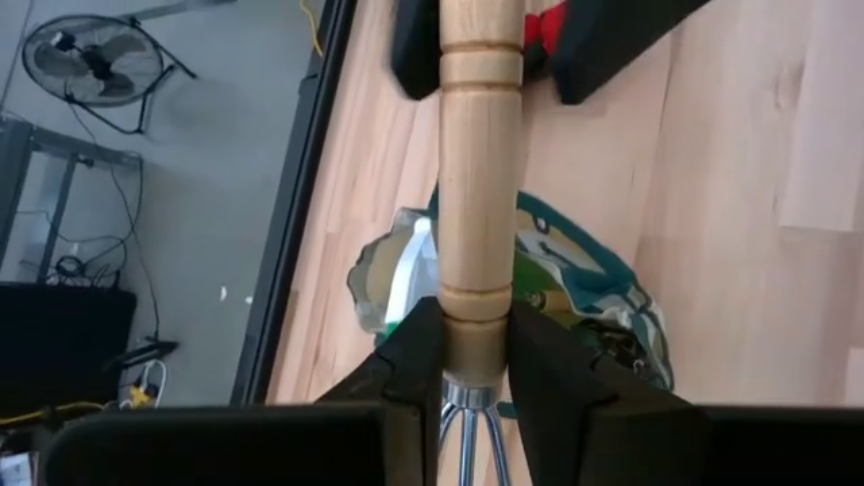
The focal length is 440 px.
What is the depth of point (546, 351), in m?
0.076
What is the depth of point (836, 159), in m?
0.310
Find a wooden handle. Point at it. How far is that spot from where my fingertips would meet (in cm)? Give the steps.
Where the fingertips would meet: at (476, 323), depth ≈ 11.0 cm
Wooden handle: at (481, 22), depth ≈ 8.1 cm
Ahead = object depth − fingertip depth = 8.1 − 11.0 = -2.9 cm
Right of the fingertips ≈ -0.2 cm
Down from the fingertips ≈ -6.1 cm
Distance = √(ahead² + right² + down²) = √((-2.9)² + (-0.2)² + (-6.1)²) = 6.8 cm
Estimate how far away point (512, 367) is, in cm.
9.1
